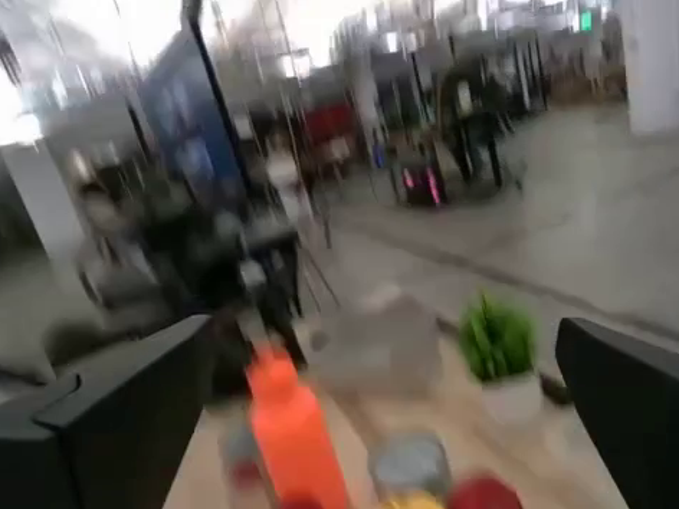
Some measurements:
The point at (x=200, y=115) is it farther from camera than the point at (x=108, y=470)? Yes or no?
yes
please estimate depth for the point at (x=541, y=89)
5.64 m
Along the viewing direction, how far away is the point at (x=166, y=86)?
1.30 m
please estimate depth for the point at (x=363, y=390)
0.69 m
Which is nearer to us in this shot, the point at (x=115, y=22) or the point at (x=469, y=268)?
the point at (x=469, y=268)
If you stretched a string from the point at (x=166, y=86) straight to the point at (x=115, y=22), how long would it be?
3.41 m
